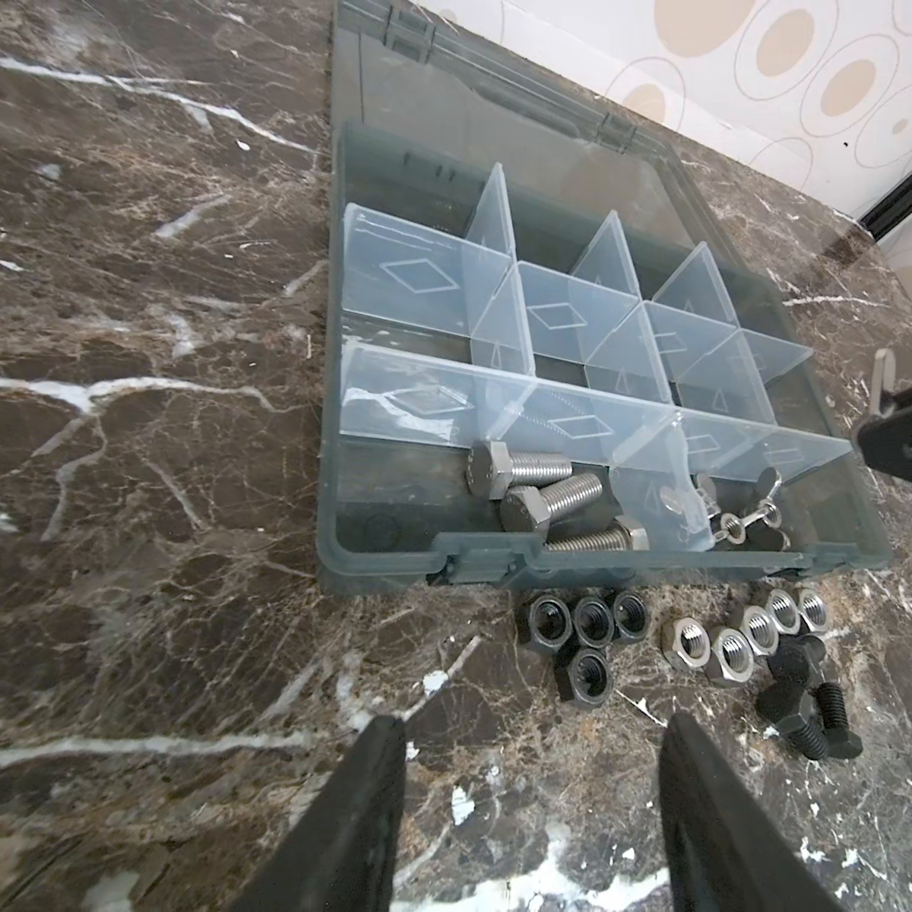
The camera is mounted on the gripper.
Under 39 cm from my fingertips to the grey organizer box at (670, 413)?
Yes.

